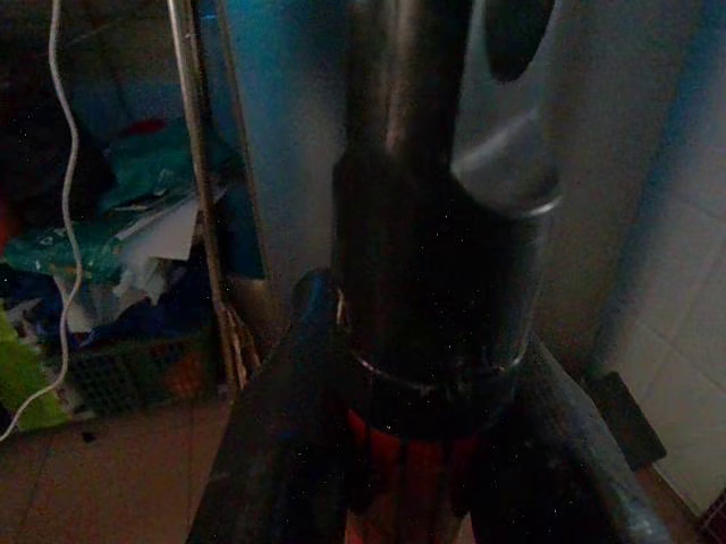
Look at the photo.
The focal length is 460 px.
If you measured from the camera, would the surface at (619,70) or the surface at (357,407) be closer? The surface at (357,407).
What's the depth to the surface at (287,156) in cm? Maybe 51.8 centimetres.
At what distance from the camera does the surface at (672,469) appear in cm? About 82.0 centimetres from the camera.
which is deeper the surface at (401,455) or the surface at (203,342) That would be the surface at (203,342).
How far from the camera would you say the surface at (431,343) is in cm? Around 5.4 centimetres.
